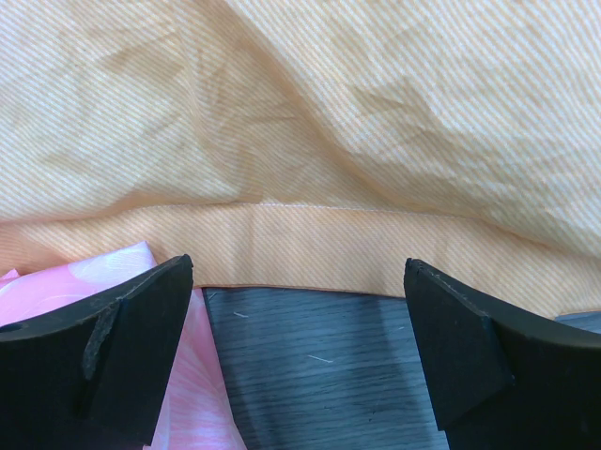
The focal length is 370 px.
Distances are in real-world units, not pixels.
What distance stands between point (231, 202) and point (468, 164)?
110mm

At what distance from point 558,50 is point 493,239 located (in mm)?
81

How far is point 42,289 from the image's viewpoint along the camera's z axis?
163 millimetres

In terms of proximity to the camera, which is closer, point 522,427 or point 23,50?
point 522,427

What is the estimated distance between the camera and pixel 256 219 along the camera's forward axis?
0.192 m

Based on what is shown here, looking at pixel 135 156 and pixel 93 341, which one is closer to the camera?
pixel 93 341

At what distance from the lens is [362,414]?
0.564ft

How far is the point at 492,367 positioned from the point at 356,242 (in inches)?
4.35

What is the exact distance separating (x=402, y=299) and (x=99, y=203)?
0.510ft

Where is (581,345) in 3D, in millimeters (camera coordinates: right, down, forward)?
(47, 20, 61)

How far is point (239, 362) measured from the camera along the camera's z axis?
18.5 cm

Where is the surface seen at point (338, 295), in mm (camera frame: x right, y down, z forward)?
(20, 38, 198)

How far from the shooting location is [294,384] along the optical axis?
17.9cm

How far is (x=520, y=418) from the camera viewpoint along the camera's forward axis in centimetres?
7.1

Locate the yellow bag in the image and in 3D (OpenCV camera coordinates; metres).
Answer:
(310,141), at (0.004, -0.037, 0.163)

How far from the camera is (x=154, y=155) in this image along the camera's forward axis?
163 mm

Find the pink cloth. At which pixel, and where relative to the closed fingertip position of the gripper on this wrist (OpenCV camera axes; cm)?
(202,395), offset (-3.9, 5.3, 0.3)

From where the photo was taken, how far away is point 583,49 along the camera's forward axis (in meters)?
0.120

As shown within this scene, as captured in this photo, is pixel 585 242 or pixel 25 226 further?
pixel 25 226
